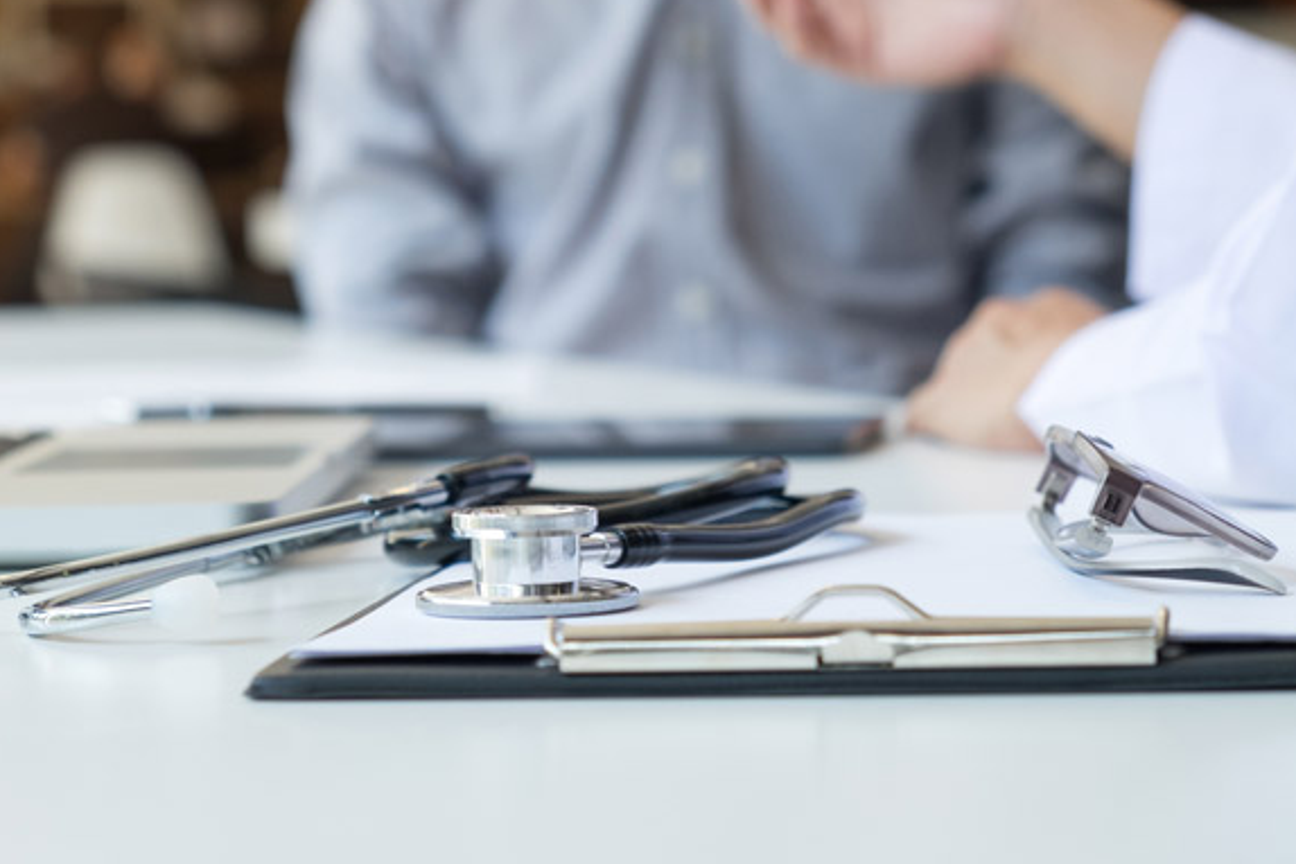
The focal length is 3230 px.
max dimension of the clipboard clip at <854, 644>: 12.5 centimetres.
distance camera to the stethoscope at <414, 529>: 76.8 centimetres.
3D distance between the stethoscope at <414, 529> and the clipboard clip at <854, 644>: 15.2 centimetres.
